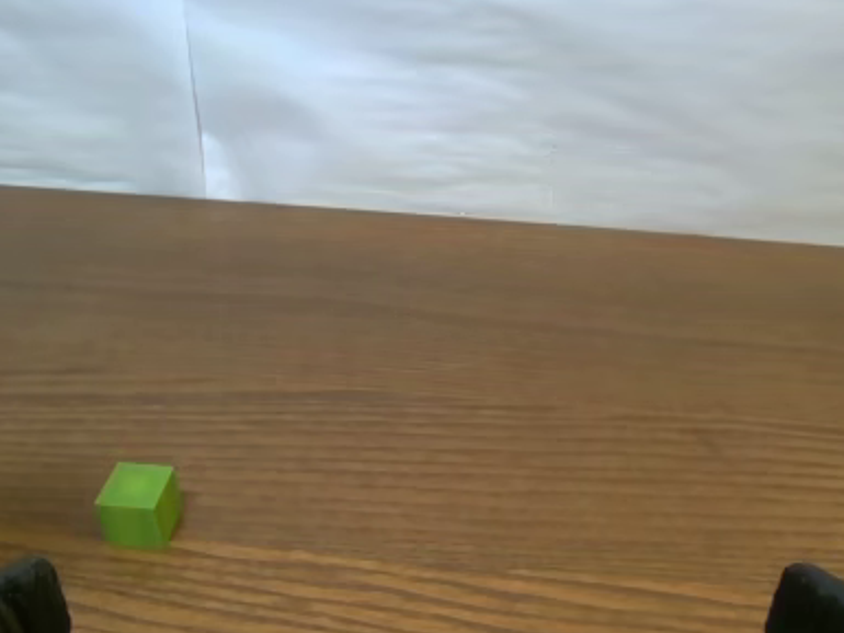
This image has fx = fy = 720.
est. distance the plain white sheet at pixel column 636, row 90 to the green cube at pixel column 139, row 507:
0.49m
